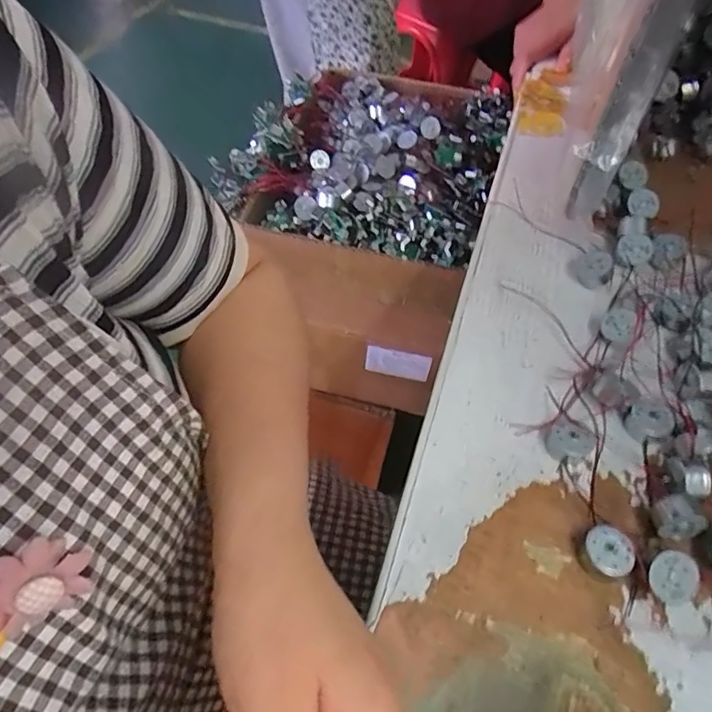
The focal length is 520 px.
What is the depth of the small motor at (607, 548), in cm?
26.2
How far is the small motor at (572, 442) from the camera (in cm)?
29.6
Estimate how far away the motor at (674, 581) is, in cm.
25.1
